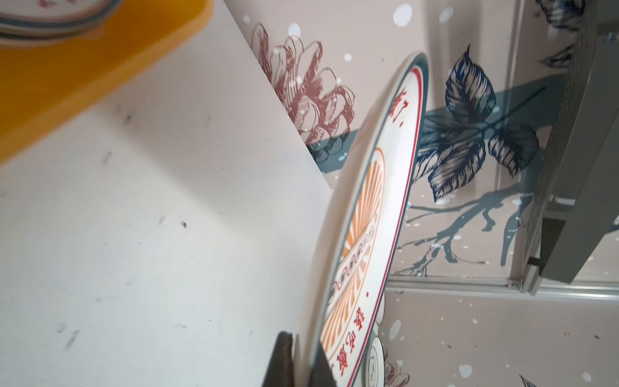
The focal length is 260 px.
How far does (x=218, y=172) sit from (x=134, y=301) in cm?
14.2

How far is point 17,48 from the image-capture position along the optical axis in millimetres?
140

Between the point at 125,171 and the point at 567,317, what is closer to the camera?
the point at 125,171

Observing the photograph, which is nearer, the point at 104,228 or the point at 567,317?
the point at 104,228

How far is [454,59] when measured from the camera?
1.221ft

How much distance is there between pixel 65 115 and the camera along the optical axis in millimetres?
113

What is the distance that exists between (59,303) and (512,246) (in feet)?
2.835

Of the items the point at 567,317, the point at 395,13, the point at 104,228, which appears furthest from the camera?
the point at 567,317

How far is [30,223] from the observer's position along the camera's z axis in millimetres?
150

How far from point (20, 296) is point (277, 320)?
0.915 feet

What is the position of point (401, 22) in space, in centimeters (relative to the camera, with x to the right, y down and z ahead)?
(11.7, -20.6, 34.5)

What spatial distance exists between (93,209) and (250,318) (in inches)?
8.16

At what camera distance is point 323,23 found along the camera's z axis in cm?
35.6

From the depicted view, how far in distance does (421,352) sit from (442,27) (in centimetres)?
82.8

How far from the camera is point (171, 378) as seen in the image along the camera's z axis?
221 millimetres

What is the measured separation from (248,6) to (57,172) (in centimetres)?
29.9

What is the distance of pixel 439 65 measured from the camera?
1.254 feet

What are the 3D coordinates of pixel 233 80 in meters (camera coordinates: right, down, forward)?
(-0.099, -0.135, 0.332)

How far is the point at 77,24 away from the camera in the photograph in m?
0.140

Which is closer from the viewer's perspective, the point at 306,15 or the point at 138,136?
the point at 138,136

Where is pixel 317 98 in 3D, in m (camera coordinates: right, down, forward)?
(0.013, -0.150, 0.445)

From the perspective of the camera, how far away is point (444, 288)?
89.3 cm

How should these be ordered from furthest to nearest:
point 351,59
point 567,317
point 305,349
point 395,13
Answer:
point 567,317 > point 351,59 > point 395,13 > point 305,349
